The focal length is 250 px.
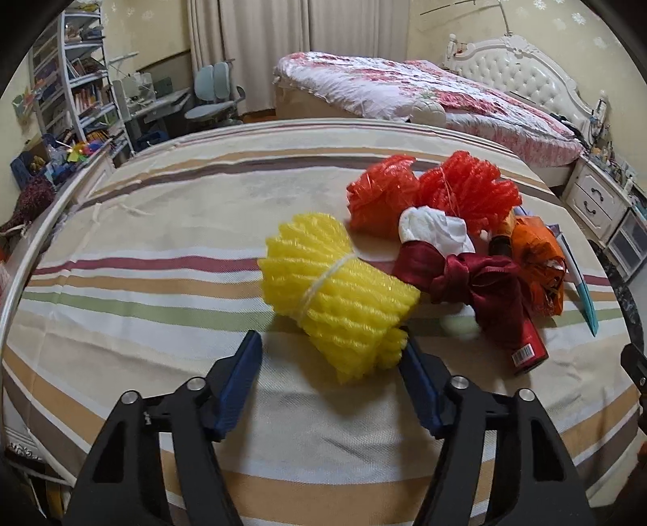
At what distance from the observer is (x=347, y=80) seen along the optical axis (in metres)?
0.709

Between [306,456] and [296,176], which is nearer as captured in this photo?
[306,456]

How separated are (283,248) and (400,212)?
0.083m

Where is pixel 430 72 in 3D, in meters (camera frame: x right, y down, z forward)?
(0.907, -1.747, 1.503)

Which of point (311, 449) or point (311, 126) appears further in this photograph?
point (311, 126)

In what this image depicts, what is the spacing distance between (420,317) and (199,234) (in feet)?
0.556

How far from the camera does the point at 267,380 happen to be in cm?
11.0

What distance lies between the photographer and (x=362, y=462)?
0.085 metres

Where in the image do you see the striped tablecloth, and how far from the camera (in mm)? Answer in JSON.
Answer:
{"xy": [162, 283], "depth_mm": 147}

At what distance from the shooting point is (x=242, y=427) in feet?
0.311

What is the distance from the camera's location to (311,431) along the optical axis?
0.095 m

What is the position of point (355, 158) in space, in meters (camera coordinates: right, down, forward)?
(0.031, -0.123, 0.249)

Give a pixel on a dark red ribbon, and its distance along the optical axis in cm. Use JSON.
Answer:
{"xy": [473, 279], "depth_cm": 10.0}

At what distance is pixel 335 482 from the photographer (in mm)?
79

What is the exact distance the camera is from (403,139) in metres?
0.294

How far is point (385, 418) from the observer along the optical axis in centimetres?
9.8

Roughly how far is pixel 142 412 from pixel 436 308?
0.149m

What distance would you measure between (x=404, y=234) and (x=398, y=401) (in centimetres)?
8.8

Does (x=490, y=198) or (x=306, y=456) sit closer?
(x=306, y=456)
